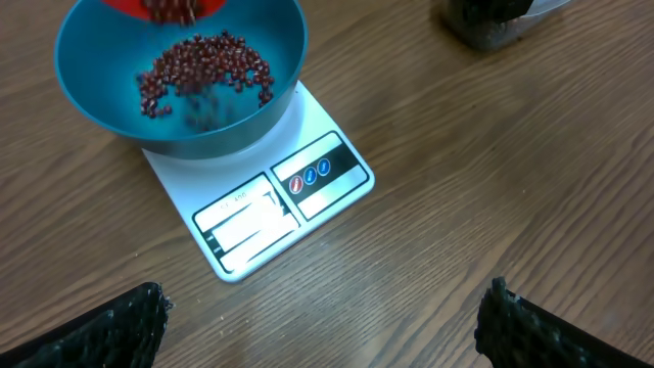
left-right and up-down from the tool axis to the bowl at (87, 87) (centimetres):
17 to the left, 3 up
lateral gap from the fingertips to the scale at (291, 204) (centimetres):
3 to the left
the bowl at (87, 87) depth (from camera) (centimetres):
23
fingers to the scale at (291, 204) forward along the gripper's pointing direction (centimetres):
17
